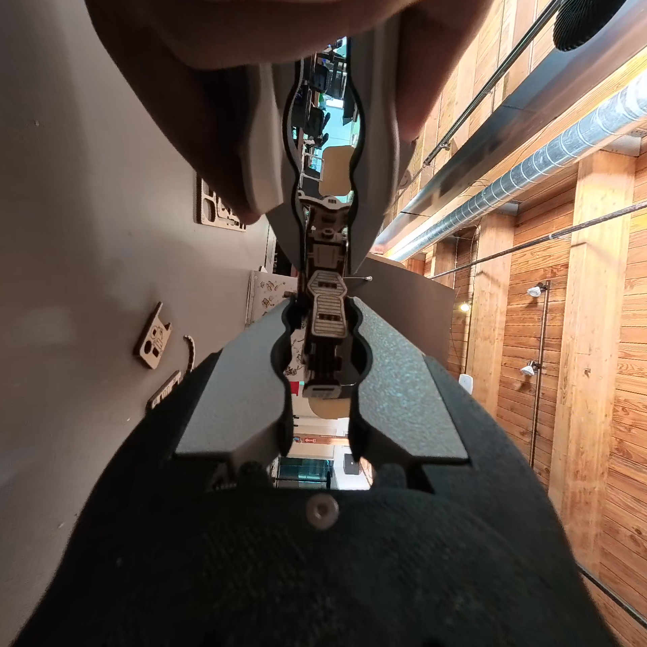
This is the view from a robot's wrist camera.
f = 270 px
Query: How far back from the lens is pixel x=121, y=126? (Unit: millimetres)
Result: 109 mm
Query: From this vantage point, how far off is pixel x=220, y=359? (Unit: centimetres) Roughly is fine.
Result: 9 cm
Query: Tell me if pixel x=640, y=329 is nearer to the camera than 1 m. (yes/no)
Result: no
